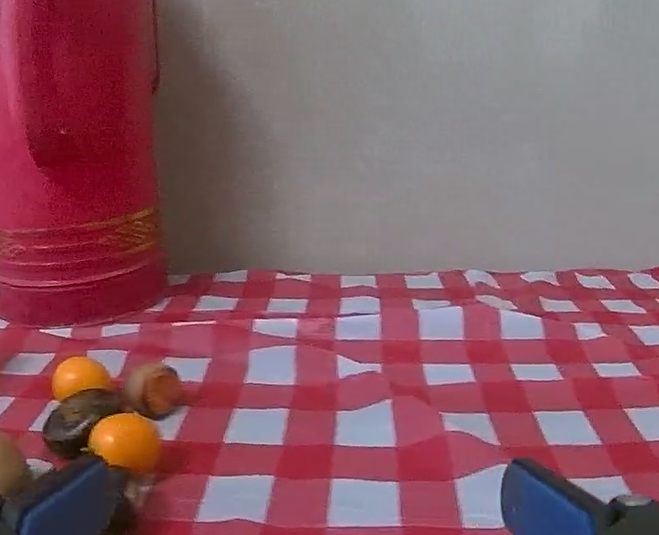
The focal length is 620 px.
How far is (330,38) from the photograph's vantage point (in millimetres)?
541

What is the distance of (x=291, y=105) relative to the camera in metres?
0.558

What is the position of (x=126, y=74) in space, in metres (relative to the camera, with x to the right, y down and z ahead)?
(-0.151, -0.148, 0.441)

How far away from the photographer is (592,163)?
1.842 ft

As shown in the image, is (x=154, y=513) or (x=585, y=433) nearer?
(x=154, y=513)

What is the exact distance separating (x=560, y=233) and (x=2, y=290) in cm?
50.3

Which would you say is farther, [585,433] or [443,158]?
[443,158]

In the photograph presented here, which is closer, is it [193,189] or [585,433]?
[585,433]

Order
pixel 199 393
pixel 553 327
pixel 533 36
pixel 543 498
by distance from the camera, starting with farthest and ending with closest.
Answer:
pixel 533 36, pixel 553 327, pixel 199 393, pixel 543 498

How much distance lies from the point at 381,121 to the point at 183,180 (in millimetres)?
191

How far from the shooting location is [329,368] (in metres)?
0.376

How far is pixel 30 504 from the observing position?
0.306 ft

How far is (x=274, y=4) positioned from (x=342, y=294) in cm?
26.9

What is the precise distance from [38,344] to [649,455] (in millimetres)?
399

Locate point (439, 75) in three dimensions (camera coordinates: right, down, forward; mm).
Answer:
(100, -175, 547)

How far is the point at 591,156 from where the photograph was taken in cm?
56.0

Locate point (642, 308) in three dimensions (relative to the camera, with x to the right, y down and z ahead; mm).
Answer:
(259, 30, 473)

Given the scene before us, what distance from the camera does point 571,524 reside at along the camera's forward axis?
9.7cm

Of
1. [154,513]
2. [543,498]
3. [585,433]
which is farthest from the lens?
[585,433]

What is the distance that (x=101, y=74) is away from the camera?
1.381 feet

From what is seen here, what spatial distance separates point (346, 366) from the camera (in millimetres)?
373

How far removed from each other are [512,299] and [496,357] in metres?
0.117

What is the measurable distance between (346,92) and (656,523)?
1.689 feet
